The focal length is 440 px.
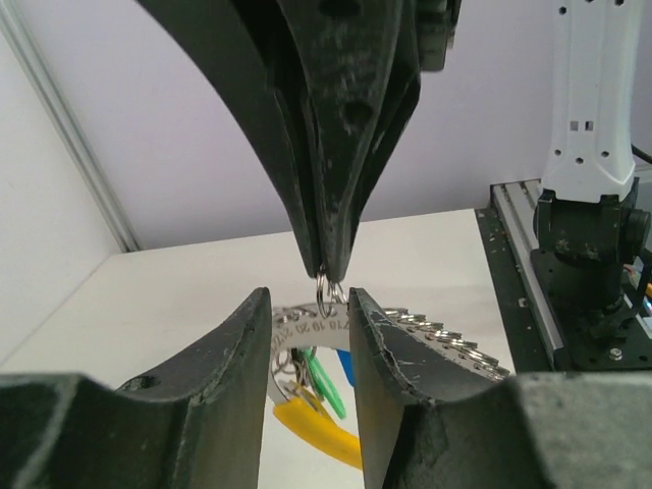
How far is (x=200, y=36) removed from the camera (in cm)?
9.7

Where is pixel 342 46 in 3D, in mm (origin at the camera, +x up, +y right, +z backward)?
(41, 3, -92)

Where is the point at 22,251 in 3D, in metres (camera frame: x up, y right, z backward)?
(-0.011, -0.491, -0.693)

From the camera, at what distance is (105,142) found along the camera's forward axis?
81.9 centimetres

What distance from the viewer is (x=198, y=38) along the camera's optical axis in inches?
3.82

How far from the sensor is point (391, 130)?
0.525 ft

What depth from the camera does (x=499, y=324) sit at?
0.481 meters

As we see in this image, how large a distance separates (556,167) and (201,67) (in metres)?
0.358

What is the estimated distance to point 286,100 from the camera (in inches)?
4.41

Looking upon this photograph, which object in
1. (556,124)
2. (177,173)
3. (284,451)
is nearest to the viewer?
(556,124)

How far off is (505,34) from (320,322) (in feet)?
2.033

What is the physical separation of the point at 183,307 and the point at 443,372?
0.631m

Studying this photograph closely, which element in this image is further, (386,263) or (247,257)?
(247,257)

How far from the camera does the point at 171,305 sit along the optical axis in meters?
0.670

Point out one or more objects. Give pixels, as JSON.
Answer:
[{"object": "keyring", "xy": [325, 290]}, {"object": "blue key", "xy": [346, 364]}]

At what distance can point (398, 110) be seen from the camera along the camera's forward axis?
15.8cm

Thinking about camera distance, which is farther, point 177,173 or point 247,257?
point 177,173

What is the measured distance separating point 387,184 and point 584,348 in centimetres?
43.9
